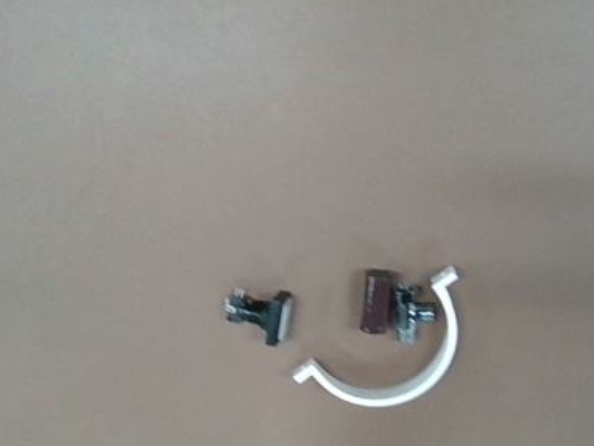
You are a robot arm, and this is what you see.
distance camera the surface at (234, 84)
Measure in metres. Reply in plain English.
The depth is 0.582 m.
What's the camera's distance to the surface at (449, 212), in metres? Reply in plain English.
Roughly 0.588 m from the viewpoint.
Let me know the depth of the surface at (328, 404). Measure in metres. Reply in plain English.
0.640 m, roughly.
